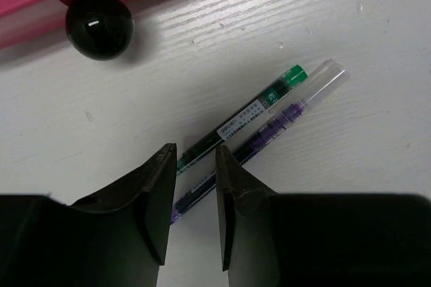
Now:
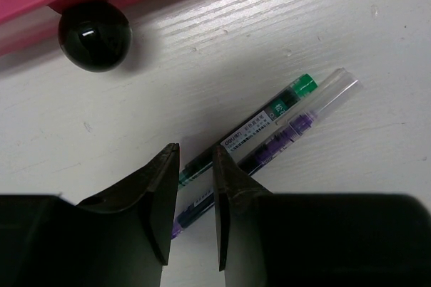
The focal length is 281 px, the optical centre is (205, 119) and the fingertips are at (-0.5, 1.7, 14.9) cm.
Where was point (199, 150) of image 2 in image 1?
[196, 138]
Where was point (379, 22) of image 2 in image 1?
[364, 17]
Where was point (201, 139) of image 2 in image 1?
[198, 127]
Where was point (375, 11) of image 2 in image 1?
[360, 6]
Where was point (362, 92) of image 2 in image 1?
[349, 82]
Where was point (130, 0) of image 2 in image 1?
out of view
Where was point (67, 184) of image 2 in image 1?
[68, 173]
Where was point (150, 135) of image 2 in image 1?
[149, 124]
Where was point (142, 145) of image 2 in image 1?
[141, 134]
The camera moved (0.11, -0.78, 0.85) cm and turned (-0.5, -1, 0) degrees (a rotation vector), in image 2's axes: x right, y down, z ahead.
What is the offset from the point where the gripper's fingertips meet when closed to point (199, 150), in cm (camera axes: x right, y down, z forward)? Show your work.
Same point in image 1: (196, 138)
Lens distortion: small, but the shift is too small to rely on once the turn is undone
Depth: about 16.5 cm
Right of the camera = (x - centre x) * depth / focal length = (199 - 205) * 16.5 / 281 = -0.4 cm
Down from the camera = (y - centre y) * depth / focal length = (150 - 119) * 16.5 / 281 = 1.8 cm
From the fingertips = (right, down, depth) - fingertips = (-0.4, 1.8, 16.5) - (-0.5, 1.7, 14.9) = (0.1, 0.1, 1.6) cm
Would the fingertips close on that exact spot? maybe
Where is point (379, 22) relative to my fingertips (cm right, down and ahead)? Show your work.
Same point in image 1: (364, 17)
Lens distortion: small
Corrected for the turn = (364, 17) rotated by (0.5, 1, 0) degrees = (371, 13)
Shift in y = 13 - 22 = -9 px, too small to triangulate
Depth: about 13.6 cm
Right of the camera: about 8.6 cm
Down from the camera: about -4.8 cm
From the fingertips = (right, down, depth) - fingertips = (8.6, -4.8, 13.6) - (-0.5, 1.7, 14.9) = (9.1, -6.5, -1.3) cm
Would the fingertips close on that exact spot? no
